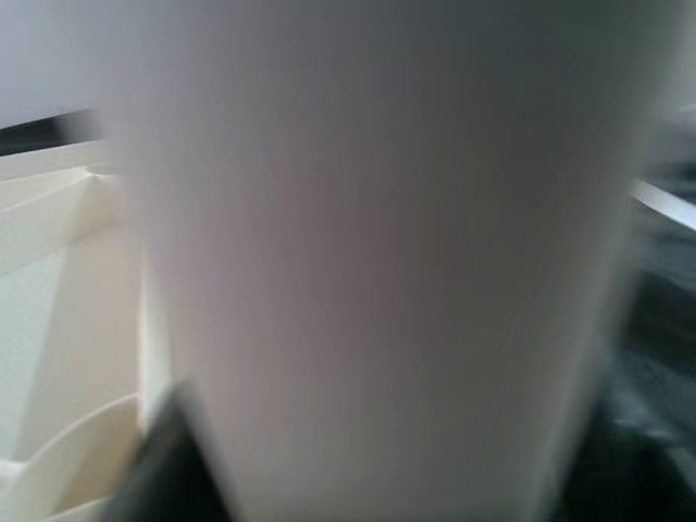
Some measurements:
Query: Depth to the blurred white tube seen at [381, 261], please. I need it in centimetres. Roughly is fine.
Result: 6 centimetres.
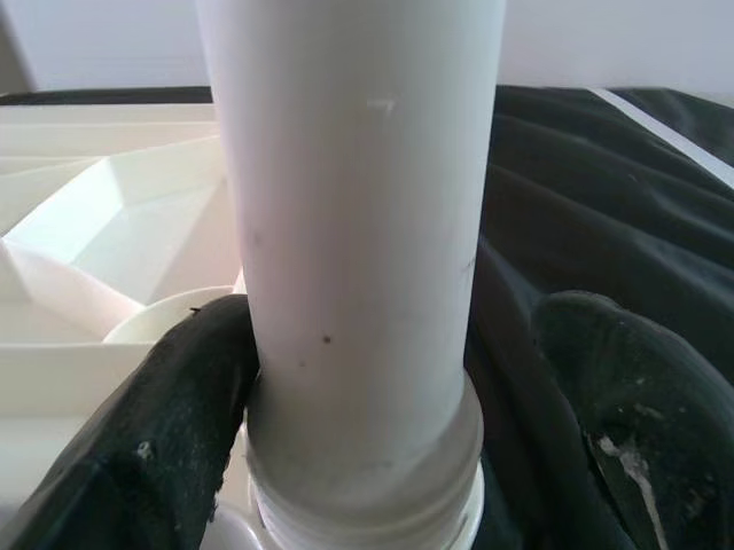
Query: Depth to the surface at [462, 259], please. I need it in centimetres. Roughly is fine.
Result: 7 centimetres.
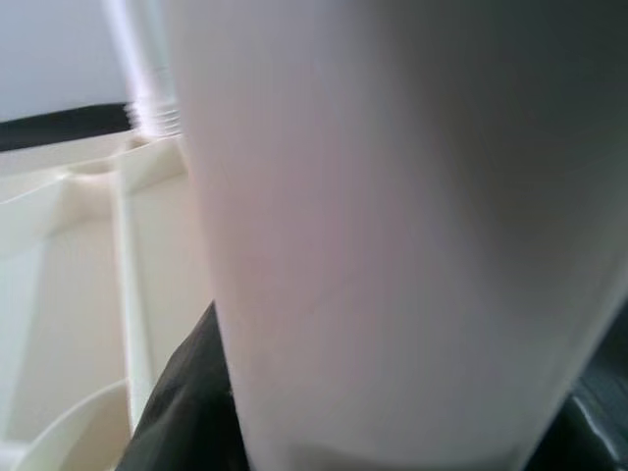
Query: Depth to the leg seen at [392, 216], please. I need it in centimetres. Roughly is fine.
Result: 7 centimetres.
